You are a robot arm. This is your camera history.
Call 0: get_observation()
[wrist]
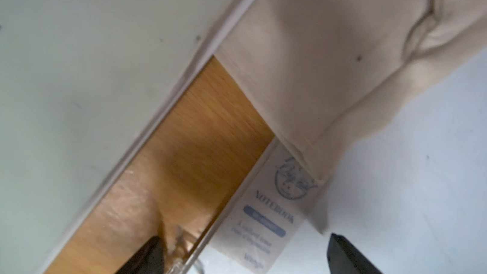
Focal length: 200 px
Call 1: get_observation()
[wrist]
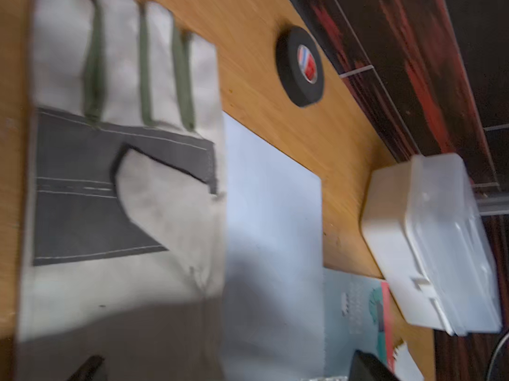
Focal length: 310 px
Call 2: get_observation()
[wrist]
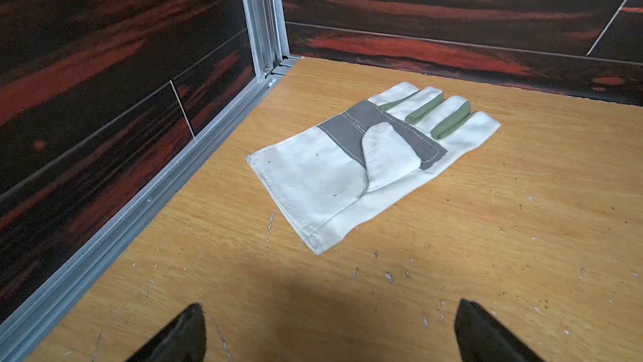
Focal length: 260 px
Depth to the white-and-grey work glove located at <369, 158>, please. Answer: 0.255 m.
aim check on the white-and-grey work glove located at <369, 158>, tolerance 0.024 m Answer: Nope.
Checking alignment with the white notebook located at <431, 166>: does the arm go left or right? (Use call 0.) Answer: Right.
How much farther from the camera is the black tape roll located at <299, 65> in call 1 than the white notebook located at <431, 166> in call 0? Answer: 0.268 m.
